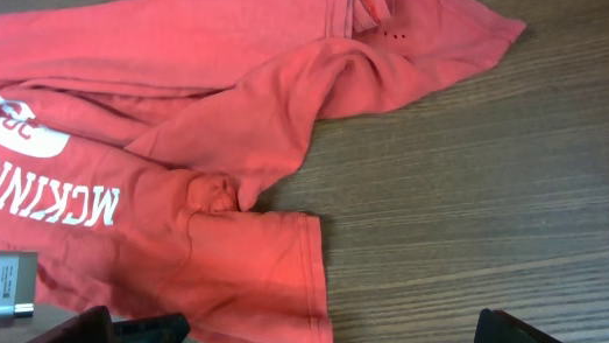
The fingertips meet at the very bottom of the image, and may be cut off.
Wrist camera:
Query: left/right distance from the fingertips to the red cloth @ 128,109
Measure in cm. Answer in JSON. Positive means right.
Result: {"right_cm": -15}
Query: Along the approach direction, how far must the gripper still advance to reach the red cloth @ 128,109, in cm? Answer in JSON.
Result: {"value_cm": 26}
